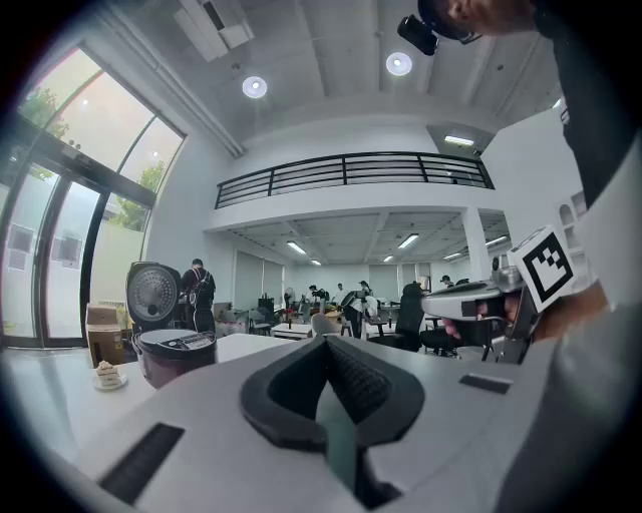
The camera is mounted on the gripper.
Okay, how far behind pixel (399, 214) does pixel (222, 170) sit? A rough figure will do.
53 cm
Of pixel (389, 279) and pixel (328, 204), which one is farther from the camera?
pixel (389, 279)
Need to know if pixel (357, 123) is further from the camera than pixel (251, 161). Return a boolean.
false
